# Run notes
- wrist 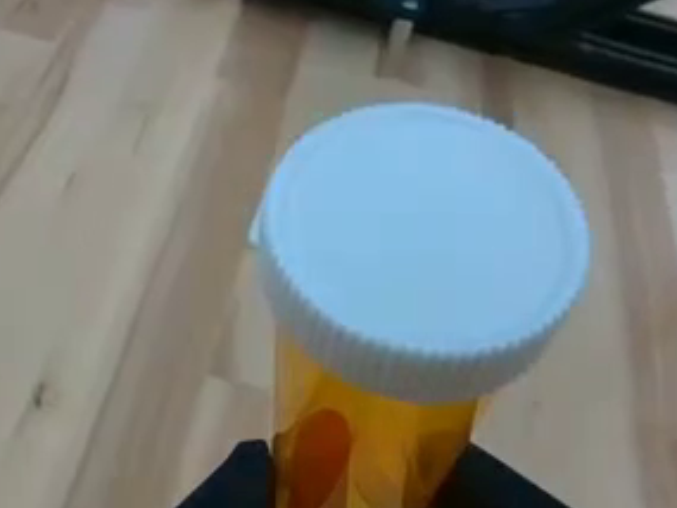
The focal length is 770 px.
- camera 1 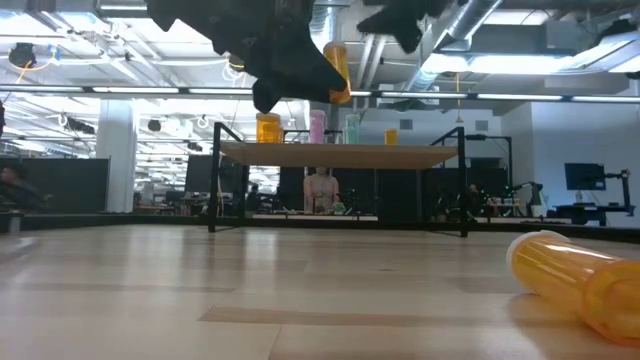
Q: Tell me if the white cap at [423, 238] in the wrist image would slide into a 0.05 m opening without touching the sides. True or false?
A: true
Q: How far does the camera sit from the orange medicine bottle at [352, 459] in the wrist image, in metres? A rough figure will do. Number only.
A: 0.08
